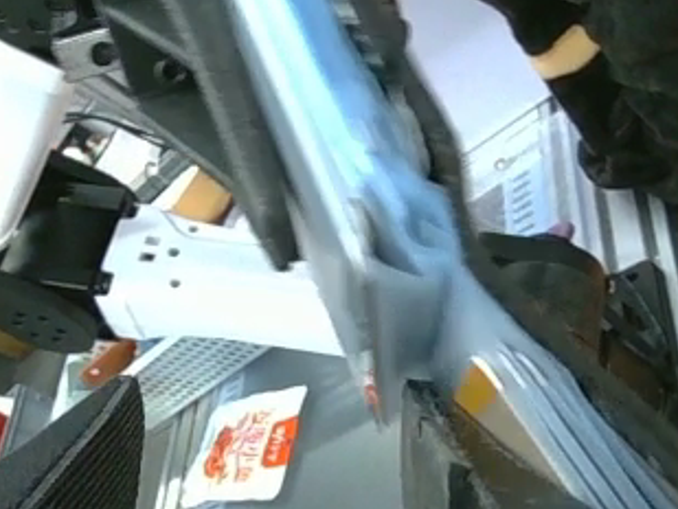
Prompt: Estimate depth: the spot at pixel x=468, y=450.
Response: It's about 4.3 in away.

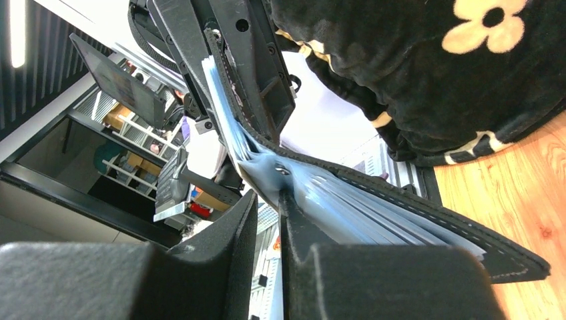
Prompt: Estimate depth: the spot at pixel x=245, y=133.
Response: It's about 4.4 in away.

